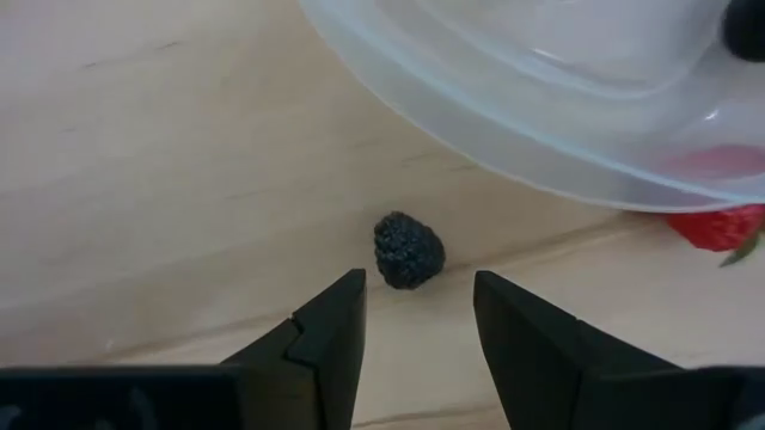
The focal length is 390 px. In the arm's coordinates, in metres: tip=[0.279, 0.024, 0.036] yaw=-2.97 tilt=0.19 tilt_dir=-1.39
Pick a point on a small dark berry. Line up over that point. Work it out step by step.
Small dark berry: pixel (408, 249)
Going straight down, the gripper lands at: (414, 259)
Offset right in the image ≈ -0.002 m
Offset up in the image ≈ 0.003 m
Image right, in the arm's axes = (cos(yaw), sin(yaw)) = (cos(-2.97), sin(-2.97)) = (-0.985, -0.171)
Image up, in the arm's axes = (-sin(yaw), cos(yaw)) = (0.171, -0.985)
Move = offset right × image right + offset up × image up = -0.002 × (-0.985, -0.171) + 0.003 × (0.171, -0.985) = (0.002, -0.003) m
New position = tip + move = (0.279, 0.024) + (0.002, -0.003) = (0.281, 0.021) m
Distance to move = √(0.002² + (-0.003)²) = 0.004 m
Already lined up (within 0.02 m)? 0.004 < 0.02, so yes
